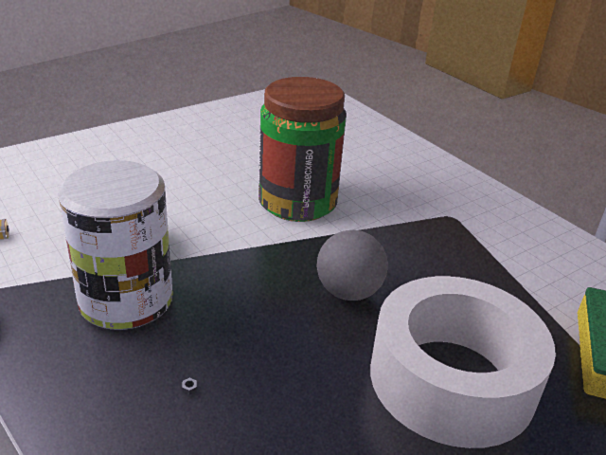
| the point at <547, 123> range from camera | 2525 mm |
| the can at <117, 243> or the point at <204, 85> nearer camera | the can at <117, 243> |
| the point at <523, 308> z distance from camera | 466 mm |
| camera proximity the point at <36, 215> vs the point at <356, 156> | the point at <36, 215> |
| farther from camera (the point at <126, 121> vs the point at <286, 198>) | the point at <126, 121> |
